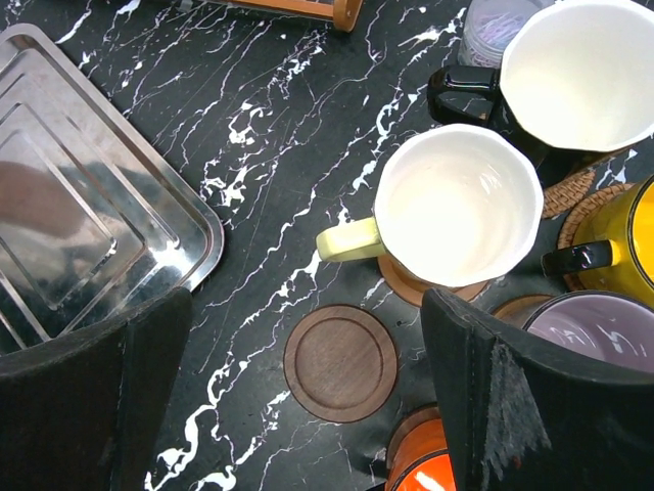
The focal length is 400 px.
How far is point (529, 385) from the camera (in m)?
0.074
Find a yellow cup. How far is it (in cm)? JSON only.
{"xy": [609, 255], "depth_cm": 21.9}
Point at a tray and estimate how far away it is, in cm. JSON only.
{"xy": [105, 229], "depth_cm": 36.9}
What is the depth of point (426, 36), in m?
0.344
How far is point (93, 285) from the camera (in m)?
0.362
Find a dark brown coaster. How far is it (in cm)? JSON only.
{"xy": [339, 355], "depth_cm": 31.2}
